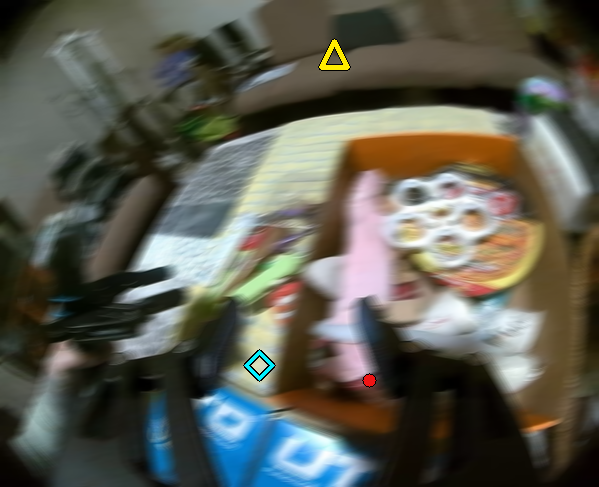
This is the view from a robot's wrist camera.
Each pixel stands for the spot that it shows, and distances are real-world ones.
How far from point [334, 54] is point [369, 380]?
~138.7cm
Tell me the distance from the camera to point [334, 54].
~94.5cm
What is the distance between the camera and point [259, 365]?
~25.8cm
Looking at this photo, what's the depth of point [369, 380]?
~16.4cm
